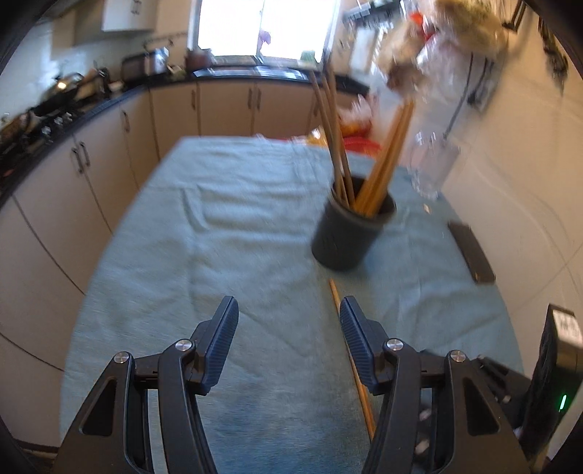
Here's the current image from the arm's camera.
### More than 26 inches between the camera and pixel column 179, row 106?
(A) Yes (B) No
A

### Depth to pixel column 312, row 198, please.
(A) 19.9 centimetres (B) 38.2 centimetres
B

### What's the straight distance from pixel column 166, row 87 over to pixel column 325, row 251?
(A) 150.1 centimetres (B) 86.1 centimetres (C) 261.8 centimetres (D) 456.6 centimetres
A

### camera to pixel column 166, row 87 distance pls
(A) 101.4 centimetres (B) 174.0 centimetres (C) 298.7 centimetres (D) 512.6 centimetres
A

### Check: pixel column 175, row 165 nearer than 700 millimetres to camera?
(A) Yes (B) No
A

